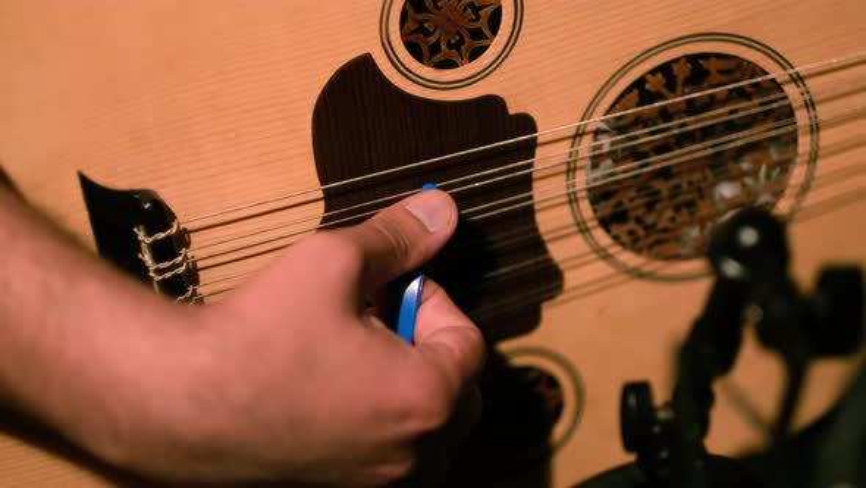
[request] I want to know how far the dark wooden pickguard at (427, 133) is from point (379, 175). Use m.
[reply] 0.028 m
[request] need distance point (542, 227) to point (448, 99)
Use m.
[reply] 0.071 m
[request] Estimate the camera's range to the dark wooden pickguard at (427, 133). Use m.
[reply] 0.378 m
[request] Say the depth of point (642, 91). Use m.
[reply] 0.393 m
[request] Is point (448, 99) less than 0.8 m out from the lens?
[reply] Yep
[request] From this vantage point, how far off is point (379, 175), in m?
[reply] 0.376 m
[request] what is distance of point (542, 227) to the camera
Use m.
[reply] 0.395 m
